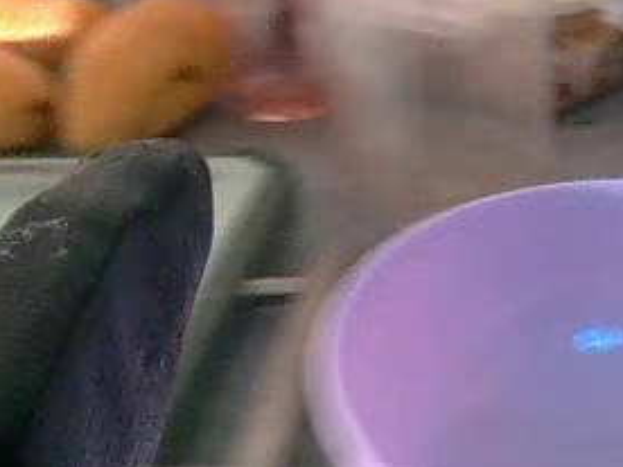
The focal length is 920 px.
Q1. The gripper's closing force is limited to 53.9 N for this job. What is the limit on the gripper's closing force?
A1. The closing force is limited to 53.9 N.

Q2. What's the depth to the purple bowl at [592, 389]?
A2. 23.1 cm

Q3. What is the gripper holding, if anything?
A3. Nothing that can be seen

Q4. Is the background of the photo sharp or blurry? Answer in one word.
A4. Blurry

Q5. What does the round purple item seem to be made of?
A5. It seems to be made of smooth plastic.

